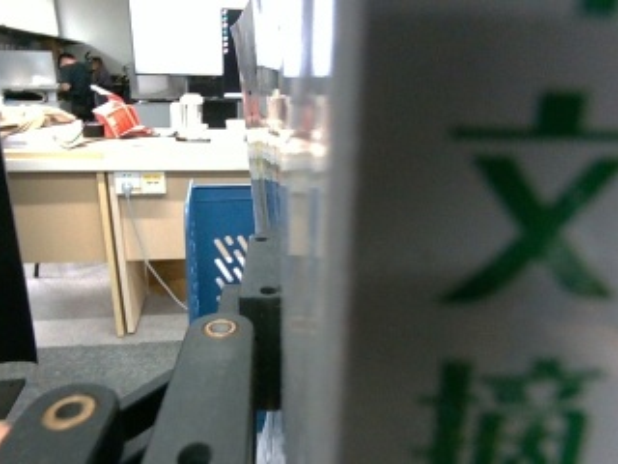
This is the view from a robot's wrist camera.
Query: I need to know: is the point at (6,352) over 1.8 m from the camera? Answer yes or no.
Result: no
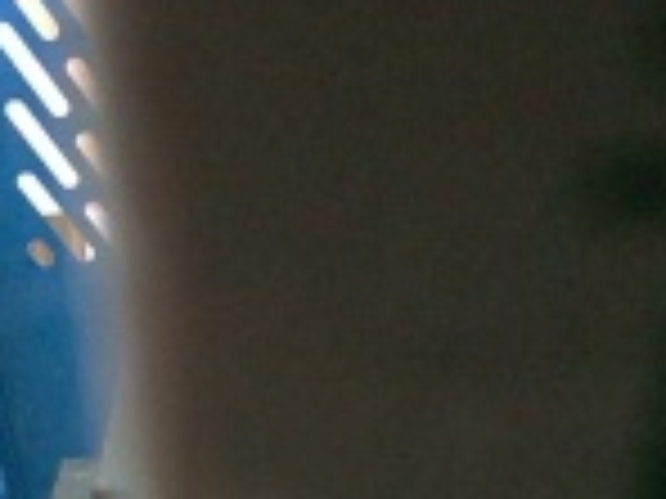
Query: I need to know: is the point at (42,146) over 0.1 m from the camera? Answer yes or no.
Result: yes
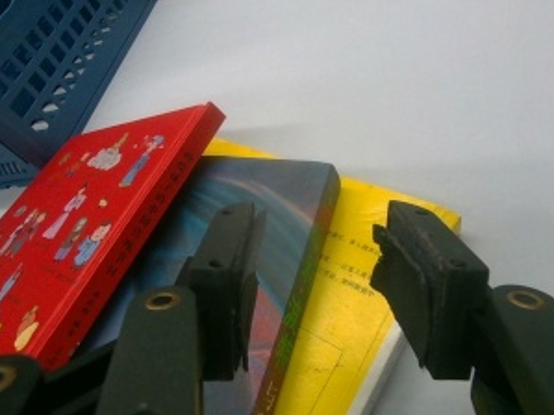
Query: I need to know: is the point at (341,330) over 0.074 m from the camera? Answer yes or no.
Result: yes
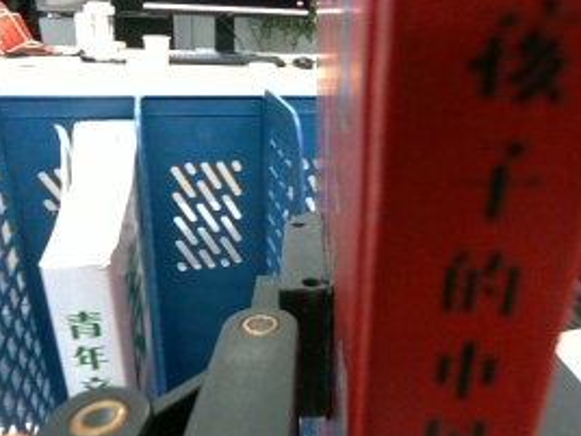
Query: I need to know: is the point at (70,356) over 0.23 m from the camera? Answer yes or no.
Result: no
